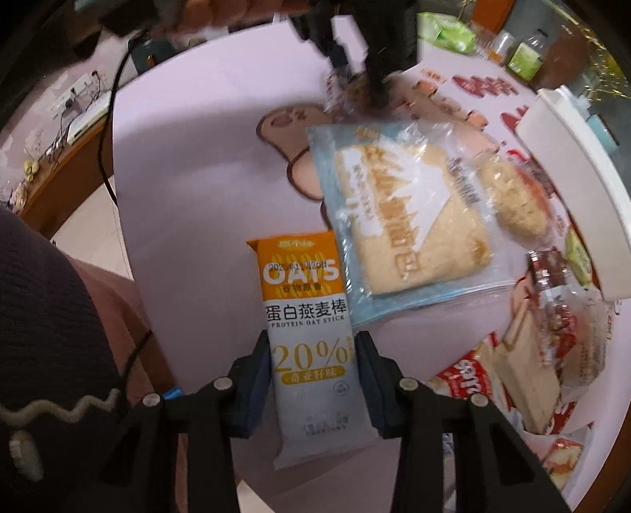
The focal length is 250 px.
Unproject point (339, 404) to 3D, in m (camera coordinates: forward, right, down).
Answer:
(0.106, 0.012, 0.073)

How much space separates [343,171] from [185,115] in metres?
0.176

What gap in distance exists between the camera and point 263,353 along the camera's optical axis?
9.3 centimetres

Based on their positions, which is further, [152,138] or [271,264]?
[152,138]

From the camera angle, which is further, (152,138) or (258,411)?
(152,138)

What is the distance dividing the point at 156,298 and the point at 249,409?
0.113 m

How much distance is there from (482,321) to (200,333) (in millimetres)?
189

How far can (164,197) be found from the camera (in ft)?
0.526

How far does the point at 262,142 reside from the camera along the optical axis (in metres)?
0.179

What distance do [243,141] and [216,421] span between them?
0.192 metres

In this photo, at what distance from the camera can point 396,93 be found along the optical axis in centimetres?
21.8

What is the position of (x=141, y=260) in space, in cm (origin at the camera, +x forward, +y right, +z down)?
(14.3, -12.4, 0.1)

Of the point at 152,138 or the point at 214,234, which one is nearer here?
the point at 214,234

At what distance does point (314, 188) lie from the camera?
6.55 inches

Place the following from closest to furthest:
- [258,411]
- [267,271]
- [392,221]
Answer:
1. [258,411]
2. [267,271]
3. [392,221]

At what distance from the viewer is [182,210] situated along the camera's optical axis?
0.157 m

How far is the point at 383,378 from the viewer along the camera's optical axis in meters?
0.075

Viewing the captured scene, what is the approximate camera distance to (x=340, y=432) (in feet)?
0.351

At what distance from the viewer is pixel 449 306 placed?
14.5cm

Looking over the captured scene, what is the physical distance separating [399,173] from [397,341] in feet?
0.347

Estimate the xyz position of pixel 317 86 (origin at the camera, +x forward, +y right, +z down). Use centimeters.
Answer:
(21.1, 0.2, -17.8)

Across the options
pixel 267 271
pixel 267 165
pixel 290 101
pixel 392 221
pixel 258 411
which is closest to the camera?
pixel 258 411

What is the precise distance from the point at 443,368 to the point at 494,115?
1.114 feet
